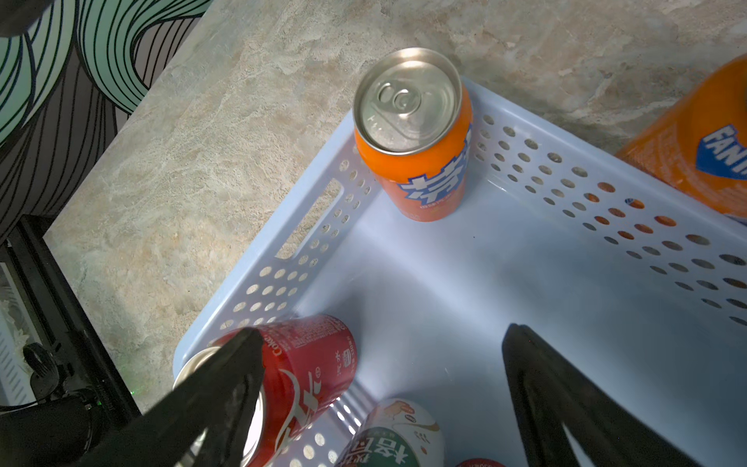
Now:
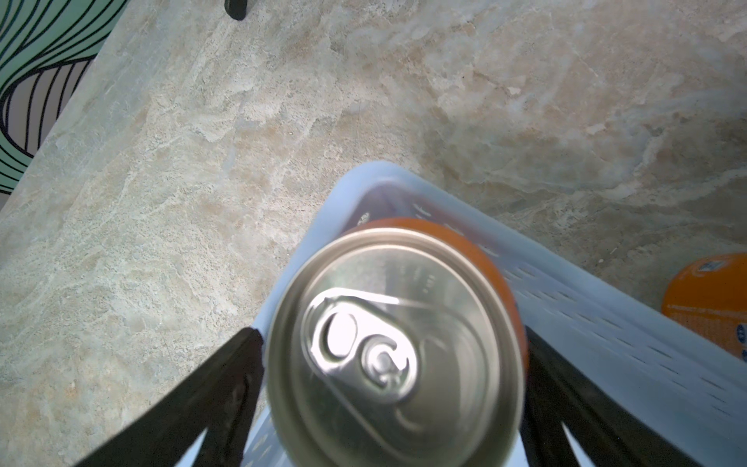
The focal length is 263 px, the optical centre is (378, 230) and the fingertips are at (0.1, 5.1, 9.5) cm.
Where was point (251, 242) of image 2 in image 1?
[311, 143]
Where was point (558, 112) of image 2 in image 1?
[540, 60]
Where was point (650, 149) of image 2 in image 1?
[601, 86]
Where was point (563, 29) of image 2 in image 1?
[552, 3]
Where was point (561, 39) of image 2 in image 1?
[549, 10]
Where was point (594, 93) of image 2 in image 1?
[568, 47]
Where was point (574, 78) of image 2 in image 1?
[555, 37]
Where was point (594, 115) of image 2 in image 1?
[565, 63]
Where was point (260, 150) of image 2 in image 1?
[322, 81]
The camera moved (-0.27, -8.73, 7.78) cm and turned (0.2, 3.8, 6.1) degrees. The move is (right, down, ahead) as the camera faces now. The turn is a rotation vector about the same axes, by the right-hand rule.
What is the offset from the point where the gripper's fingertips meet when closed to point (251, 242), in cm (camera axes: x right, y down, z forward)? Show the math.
Same point in image 1: (311, 143)
Lens distortion: small, but non-square pixels can throw off triangulation
Depth: about 20.2 cm
Right of the camera = (x - centre x) * depth / focal length = (251 - 378) * 20.2 / 263 = -9.8 cm
Down from the camera = (y - centre y) * depth / focal length = (242 - 230) * 20.2 / 263 = 0.9 cm
Offset = (right, down, depth) - fingertips = (-9.8, 0.9, 20.2) - (0.1, 5.1, 9.5) = (-9.9, -4.2, 10.7) cm
If I closed now, would that point be between the fingertips? no
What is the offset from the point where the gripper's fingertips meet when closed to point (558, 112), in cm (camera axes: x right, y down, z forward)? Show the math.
Same point in image 1: (540, 60)
Lens distortion: small, but non-square pixels can throw off triangulation
Depth: about 17.6 cm
Right of the camera: about 12.0 cm
Down from the camera: about -7.4 cm
Offset = (right, down, depth) - fingertips = (12.0, -7.4, 17.6) - (0.1, 5.1, 9.5) = (11.9, -12.5, 8.1) cm
If I closed now, would that point be between the fingertips? no
